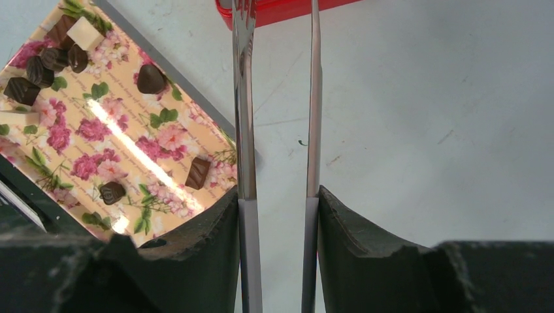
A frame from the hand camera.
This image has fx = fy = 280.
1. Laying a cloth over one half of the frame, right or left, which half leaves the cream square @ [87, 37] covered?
Left.
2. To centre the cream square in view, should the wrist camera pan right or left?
Left.
